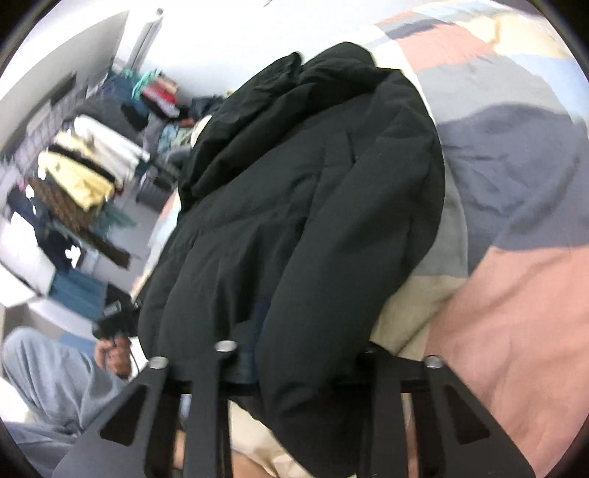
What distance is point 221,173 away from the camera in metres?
0.365

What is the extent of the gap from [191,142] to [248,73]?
868 mm

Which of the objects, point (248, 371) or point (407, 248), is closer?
point (248, 371)

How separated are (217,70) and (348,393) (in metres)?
2.422

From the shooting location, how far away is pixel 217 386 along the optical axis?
60 mm

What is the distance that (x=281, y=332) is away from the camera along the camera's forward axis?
8.0cm

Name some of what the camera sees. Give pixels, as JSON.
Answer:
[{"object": "coat", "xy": [312, 191]}]

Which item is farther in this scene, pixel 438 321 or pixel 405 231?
pixel 438 321

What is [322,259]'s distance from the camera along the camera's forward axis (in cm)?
9.0

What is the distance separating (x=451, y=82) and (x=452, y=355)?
0.313 meters

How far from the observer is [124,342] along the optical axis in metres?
0.333

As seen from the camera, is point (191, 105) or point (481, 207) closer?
point (481, 207)

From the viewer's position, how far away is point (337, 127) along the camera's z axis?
220 mm

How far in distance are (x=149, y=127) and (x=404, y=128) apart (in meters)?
2.485

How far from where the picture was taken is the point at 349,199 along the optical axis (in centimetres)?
10.3

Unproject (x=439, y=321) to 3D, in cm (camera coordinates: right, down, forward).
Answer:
(9.2, 4.8, 11.6)

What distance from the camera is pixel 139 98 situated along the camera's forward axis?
1450 millimetres

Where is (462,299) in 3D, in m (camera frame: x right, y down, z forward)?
(0.106, 0.033, 0.111)
